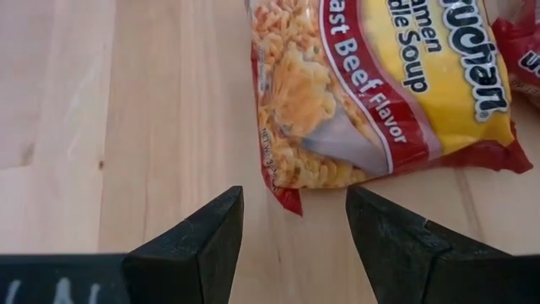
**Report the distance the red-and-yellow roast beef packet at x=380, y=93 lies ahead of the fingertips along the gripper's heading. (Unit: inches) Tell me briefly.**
0.7 inches more.

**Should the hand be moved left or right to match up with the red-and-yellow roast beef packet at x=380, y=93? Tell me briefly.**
I'm going with right.

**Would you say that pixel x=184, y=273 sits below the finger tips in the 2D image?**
Yes.

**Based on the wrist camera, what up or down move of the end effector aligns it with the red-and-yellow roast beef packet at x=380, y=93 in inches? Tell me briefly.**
Offset is 1.6 inches up.

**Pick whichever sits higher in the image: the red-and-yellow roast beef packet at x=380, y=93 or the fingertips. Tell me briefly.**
The red-and-yellow roast beef packet at x=380, y=93 is higher in the image.

